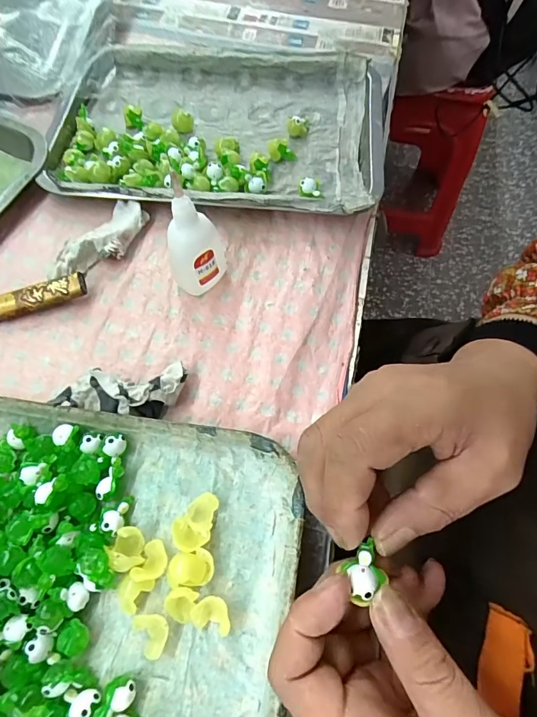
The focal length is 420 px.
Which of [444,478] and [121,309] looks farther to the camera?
[121,309]

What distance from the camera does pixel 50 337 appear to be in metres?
0.32

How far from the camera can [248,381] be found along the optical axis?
1.016ft

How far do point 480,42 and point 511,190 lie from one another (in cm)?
67.9

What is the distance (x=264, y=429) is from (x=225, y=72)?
382 mm

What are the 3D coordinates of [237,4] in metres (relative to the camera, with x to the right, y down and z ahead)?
(-0.039, -0.441, 0.517)

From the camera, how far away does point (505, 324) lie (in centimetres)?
25.9

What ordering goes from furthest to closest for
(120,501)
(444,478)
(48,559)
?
(120,501)
(48,559)
(444,478)

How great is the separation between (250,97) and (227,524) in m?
0.41

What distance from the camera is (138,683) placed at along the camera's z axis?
0.745 feet

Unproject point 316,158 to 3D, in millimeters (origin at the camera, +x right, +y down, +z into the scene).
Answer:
(46, -192, 399)

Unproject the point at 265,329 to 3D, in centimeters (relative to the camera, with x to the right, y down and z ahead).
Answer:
(-0.2, -2.3, 32.9)

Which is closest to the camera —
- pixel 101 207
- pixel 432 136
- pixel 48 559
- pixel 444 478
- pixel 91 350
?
pixel 444 478

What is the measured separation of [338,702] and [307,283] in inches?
10.59

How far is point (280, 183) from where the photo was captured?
0.39m

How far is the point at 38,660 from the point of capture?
222mm

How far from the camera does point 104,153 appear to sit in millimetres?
393

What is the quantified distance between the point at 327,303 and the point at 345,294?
20 millimetres

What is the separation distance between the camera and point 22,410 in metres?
0.28

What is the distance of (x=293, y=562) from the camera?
0.776ft

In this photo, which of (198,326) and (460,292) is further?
(460,292)

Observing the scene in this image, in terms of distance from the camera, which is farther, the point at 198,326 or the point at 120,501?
the point at 198,326

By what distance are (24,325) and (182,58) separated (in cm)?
32.4
